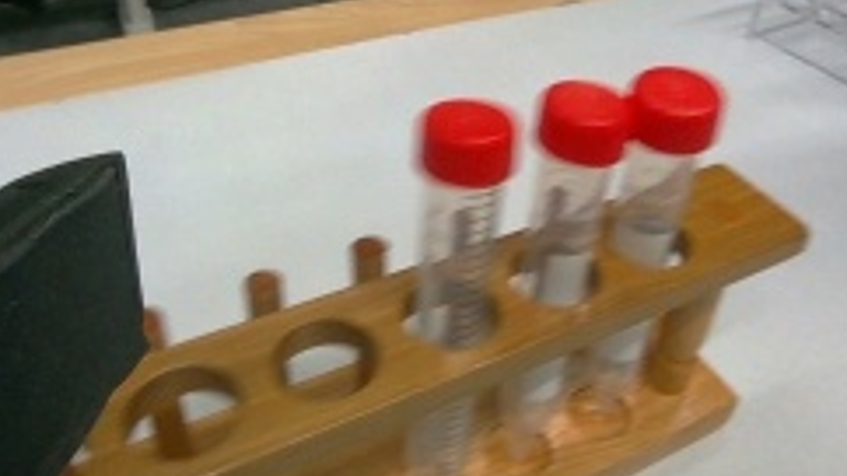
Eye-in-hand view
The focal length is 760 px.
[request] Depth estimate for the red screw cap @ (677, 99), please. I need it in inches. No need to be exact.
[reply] around 7 inches
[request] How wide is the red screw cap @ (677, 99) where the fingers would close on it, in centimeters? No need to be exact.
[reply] around 2 centimeters
